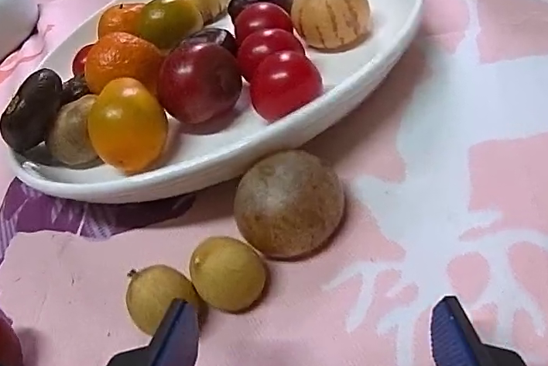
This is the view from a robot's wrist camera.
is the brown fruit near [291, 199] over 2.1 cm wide yes
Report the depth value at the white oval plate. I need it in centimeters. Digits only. 17
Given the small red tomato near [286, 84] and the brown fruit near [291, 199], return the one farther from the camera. small red tomato
